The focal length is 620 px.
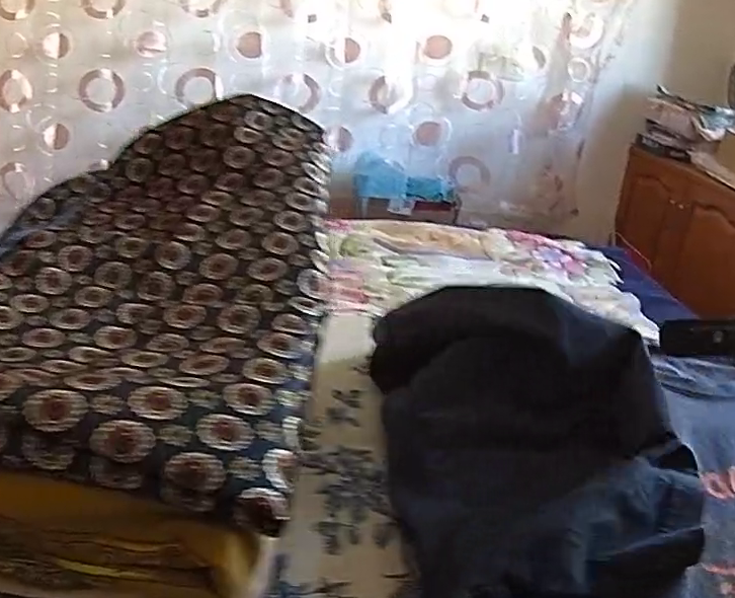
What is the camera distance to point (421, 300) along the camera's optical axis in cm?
33.9

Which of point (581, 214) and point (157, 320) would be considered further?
point (581, 214)

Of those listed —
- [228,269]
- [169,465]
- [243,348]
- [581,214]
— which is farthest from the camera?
[581,214]

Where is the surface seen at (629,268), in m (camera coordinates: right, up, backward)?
(0.639, 0.100, -1.463)

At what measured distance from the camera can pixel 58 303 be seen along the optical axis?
0.811ft

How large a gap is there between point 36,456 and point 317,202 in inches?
8.36

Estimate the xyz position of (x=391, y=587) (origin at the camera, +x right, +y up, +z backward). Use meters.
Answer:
(0.008, -0.105, -0.212)

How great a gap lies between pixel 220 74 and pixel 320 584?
77.56 inches

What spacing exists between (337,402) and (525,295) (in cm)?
11.2

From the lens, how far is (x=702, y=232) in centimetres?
185.9

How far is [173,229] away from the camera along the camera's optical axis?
310mm

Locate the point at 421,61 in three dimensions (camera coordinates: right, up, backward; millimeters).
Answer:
(166, 812, -2011)

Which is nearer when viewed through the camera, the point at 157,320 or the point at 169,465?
the point at 169,465

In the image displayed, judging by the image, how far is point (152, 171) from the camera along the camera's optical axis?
1.188 feet

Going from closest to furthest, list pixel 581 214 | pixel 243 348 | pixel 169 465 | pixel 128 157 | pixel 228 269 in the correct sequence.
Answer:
pixel 169 465, pixel 243 348, pixel 228 269, pixel 128 157, pixel 581 214

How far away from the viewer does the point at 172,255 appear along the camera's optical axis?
284 millimetres

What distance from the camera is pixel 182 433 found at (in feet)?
0.578

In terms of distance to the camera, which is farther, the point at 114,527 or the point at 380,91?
the point at 380,91

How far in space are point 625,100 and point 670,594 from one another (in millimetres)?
2307

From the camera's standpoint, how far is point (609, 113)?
2.173 m

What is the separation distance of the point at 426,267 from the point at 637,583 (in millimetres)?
1055

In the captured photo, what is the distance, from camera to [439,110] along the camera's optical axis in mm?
2093

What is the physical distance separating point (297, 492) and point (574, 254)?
1337 millimetres
